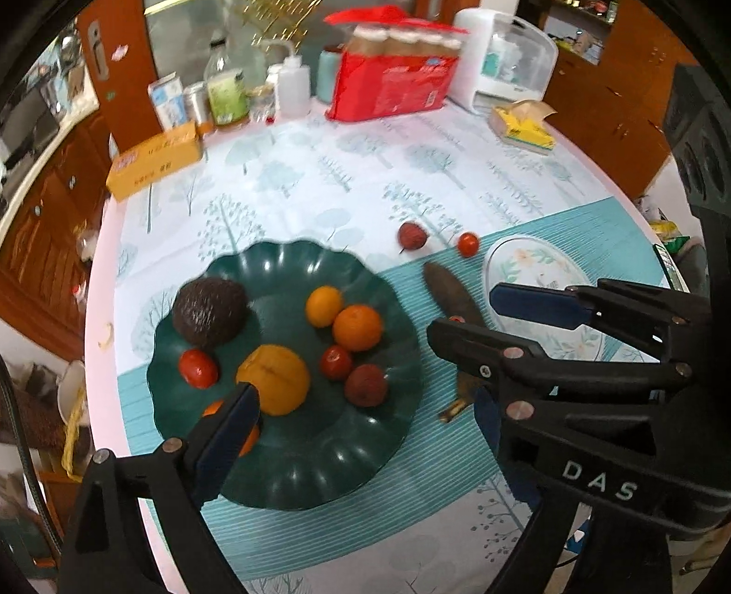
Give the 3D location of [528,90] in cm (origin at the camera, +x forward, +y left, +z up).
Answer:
(47.5, -39.3, 50.6)

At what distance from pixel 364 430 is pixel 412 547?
11.5cm

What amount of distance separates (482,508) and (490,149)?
55.9 centimetres

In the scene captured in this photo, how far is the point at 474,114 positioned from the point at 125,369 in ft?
2.606

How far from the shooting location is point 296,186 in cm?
35.1

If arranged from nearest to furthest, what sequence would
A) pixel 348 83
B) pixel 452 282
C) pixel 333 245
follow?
pixel 452 282
pixel 333 245
pixel 348 83

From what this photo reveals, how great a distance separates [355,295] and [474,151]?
0.383 metres

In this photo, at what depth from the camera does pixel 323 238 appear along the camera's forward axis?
30.8 centimetres

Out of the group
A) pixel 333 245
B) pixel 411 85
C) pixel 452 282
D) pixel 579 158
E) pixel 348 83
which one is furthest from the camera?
pixel 579 158

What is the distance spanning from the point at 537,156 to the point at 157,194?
726 mm

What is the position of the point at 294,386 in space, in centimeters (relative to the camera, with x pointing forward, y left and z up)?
(17.8, 4.7, -5.9)

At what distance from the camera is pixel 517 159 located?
0.458 meters

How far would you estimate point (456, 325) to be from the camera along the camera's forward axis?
0.354 ft

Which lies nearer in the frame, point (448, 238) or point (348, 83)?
point (448, 238)

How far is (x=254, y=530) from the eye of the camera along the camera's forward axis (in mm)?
160

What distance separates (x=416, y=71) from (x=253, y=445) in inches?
23.32

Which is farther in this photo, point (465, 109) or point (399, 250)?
point (465, 109)

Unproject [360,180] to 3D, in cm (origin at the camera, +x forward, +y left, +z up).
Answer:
(36.5, 0.6, 15.7)

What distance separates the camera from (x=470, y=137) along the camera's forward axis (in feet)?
1.558

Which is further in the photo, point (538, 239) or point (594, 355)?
point (538, 239)

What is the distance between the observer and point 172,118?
1.237ft

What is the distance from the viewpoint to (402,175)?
37.9 cm

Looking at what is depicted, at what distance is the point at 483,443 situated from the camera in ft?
0.696
